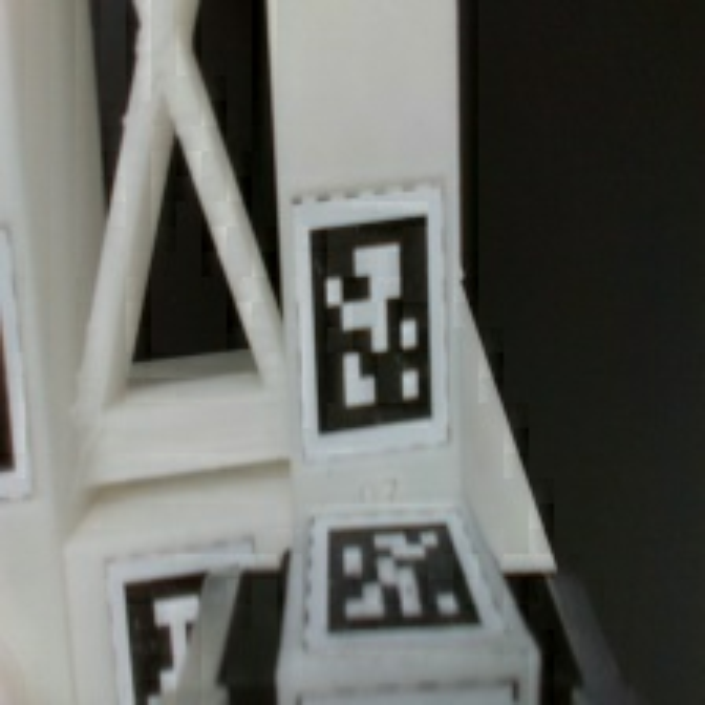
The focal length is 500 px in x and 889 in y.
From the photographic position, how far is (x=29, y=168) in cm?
8.1

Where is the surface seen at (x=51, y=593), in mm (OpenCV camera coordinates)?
(-54, 24, 88)

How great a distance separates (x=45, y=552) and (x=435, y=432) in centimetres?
6.9

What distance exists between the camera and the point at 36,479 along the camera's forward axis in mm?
85

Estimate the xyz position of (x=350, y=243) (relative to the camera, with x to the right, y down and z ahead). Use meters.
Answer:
(-0.001, -0.010, 0.085)

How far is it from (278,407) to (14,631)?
0.051 meters

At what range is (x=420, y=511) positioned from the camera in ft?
0.292

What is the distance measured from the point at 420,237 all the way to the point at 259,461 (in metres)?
0.039

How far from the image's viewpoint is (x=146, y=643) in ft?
0.298

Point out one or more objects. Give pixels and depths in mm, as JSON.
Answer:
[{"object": "X-braced panel", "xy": [228, 209], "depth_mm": 92}, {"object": "tagged white post", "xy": [372, 316], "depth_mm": 86}]

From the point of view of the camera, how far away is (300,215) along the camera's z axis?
84 millimetres

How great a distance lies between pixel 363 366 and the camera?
86mm

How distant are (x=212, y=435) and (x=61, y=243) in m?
0.033

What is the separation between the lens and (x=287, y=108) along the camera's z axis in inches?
3.27

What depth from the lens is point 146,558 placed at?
0.294 feet
